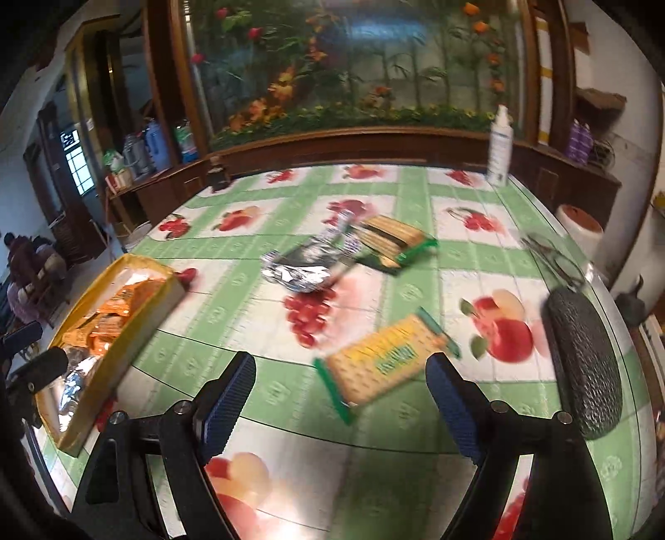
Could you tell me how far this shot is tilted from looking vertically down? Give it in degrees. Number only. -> 50
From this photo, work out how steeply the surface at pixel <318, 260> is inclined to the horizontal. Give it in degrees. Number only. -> 7
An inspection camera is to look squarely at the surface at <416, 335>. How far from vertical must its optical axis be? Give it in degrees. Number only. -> 1
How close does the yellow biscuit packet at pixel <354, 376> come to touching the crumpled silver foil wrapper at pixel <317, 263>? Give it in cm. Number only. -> 7
